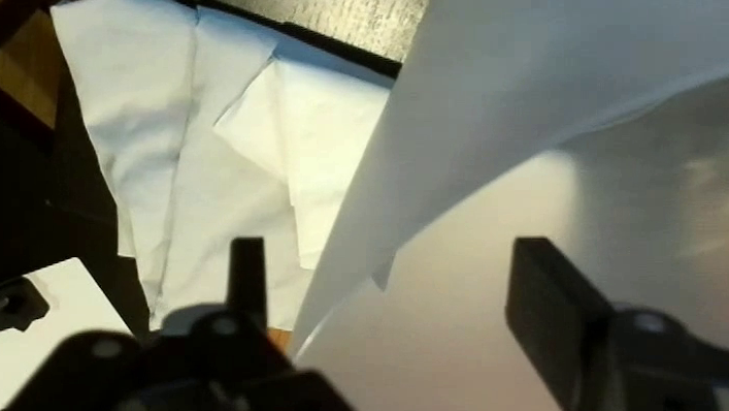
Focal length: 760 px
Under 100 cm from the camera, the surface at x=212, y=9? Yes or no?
Yes
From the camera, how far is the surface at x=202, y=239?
Maybe 50.4 cm.
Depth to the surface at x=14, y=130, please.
It's about 84.8 cm away.
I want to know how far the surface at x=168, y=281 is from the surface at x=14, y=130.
45.5 cm or so.
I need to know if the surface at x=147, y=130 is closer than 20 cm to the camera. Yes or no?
No
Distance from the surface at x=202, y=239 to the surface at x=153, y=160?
I'd say 6.3 cm.
